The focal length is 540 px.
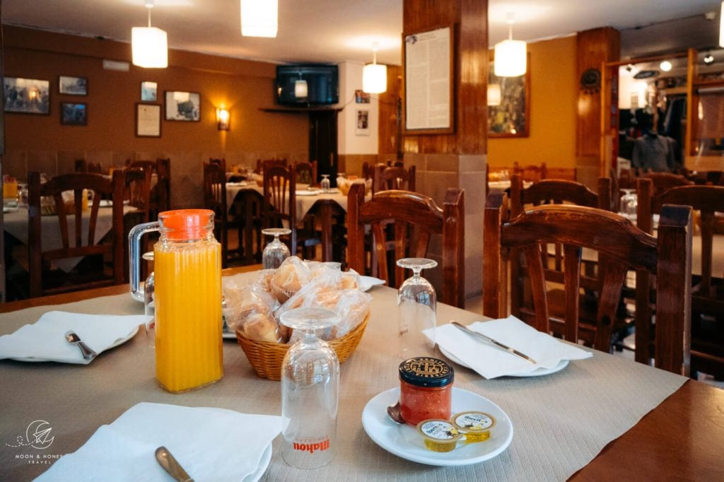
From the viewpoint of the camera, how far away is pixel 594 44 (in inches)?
280

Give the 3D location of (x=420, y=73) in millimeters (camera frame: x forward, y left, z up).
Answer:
(4309, -469, 1351)

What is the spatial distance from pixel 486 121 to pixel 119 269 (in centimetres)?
296

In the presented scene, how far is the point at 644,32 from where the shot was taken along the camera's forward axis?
283 inches

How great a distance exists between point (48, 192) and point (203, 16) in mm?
4759

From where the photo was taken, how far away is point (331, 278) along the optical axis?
961 millimetres

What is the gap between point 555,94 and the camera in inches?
301

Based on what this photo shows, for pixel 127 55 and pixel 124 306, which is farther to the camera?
pixel 127 55

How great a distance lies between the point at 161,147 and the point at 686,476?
29.6 feet

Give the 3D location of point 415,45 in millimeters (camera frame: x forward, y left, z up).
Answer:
(4297, -428, 1569)

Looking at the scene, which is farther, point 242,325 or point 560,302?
point 560,302

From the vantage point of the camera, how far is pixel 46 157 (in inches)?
298

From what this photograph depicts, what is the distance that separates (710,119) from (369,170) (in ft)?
15.2

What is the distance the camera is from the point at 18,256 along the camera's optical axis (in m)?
3.38

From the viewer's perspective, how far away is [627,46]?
7719mm

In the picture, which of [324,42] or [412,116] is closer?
[412,116]

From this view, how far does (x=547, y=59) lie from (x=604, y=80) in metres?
1.01

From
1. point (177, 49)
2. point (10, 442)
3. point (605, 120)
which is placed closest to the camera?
point (10, 442)

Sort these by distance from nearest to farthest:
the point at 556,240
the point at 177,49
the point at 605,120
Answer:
the point at 556,240 → the point at 605,120 → the point at 177,49

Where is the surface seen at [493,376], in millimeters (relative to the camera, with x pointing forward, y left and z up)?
(872, -213, -220)

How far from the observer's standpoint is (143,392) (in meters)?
0.82

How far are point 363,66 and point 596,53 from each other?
4055 millimetres

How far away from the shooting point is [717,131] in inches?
264
